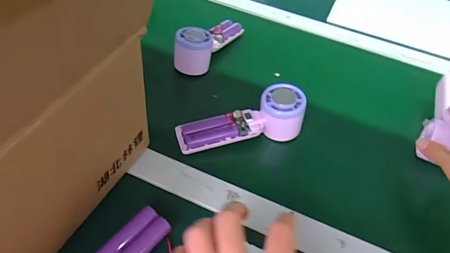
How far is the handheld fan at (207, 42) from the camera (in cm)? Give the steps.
Opposite edges: (174, 34), (242, 34)
True size ≈ 11.1 cm
Size in the image = 242 − 174 = 68 px
Focal length ≈ 350 px
Depth = focal length × true size ÷ size in the image = 350 × 11.1 ÷ 68 = 57.1 cm
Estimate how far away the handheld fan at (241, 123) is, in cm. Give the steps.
Opposite edges: (176, 126), (306, 109)
True size ≈ 16.7 cm
Size in the image = √((306 − 176)² + (126 − 109)²) = 131 px
Depth = focal length × true size ÷ size in the image = 350 × 16.7 ÷ 131 = 44.6 cm
